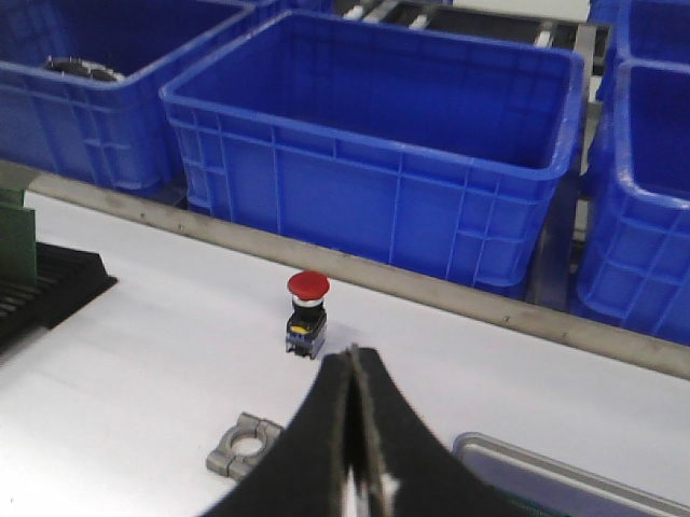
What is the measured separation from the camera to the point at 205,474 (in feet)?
1.253

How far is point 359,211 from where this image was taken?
53.7 cm

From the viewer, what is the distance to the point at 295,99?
2.644ft

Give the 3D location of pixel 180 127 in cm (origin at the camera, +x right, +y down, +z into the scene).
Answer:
(-17.8, -12.6, 56.1)

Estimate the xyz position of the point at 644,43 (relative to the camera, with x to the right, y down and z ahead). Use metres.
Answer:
(0.467, -0.323, 0.844)

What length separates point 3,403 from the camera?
1.388 ft

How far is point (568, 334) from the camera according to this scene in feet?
1.686

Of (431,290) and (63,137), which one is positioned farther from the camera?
(63,137)

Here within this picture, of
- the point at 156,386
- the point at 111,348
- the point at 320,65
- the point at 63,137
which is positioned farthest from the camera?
the point at 320,65

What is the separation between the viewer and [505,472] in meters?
0.398

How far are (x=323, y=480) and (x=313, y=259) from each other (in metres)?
0.525

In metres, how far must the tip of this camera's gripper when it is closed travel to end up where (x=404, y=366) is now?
0.381

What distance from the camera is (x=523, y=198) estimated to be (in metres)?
0.457

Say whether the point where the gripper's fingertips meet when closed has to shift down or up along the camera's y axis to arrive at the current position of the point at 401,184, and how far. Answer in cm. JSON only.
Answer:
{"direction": "up", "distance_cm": 9.1}

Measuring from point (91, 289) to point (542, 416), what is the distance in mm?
447

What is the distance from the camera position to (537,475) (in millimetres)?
397

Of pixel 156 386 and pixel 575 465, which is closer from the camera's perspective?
pixel 575 465

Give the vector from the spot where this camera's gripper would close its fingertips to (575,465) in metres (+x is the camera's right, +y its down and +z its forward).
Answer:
(0.172, 0.136, 0.291)

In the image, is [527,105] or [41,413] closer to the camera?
[41,413]

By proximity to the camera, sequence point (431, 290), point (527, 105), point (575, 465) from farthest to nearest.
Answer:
point (527, 105) > point (431, 290) > point (575, 465)

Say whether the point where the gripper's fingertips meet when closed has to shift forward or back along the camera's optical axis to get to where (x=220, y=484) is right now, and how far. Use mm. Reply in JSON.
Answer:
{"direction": "forward", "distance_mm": 259}

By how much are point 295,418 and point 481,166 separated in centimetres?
39.5

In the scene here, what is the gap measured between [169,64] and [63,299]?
0.295 m

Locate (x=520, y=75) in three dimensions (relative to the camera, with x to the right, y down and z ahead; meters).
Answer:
(0.221, -0.221, 0.686)

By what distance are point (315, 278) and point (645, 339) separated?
30.6cm

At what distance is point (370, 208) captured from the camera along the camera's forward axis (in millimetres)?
528

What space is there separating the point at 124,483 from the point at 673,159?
2.260 feet
